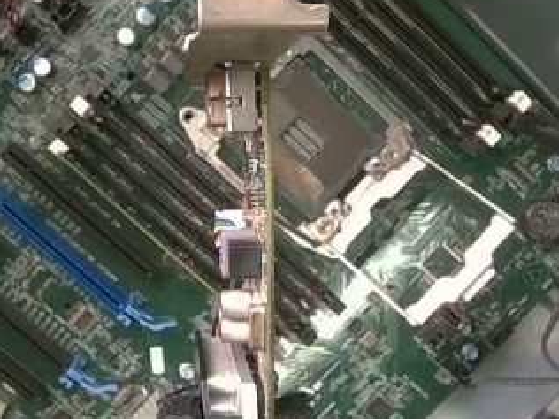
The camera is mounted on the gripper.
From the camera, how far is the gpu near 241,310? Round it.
approx. 16 centimetres
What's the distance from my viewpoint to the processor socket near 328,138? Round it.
approx. 33 centimetres
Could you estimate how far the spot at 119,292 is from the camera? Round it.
approx. 32 centimetres
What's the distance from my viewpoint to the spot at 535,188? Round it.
approx. 35 centimetres
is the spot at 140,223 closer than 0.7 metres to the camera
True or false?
true
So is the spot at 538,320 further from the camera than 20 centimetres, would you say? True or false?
true
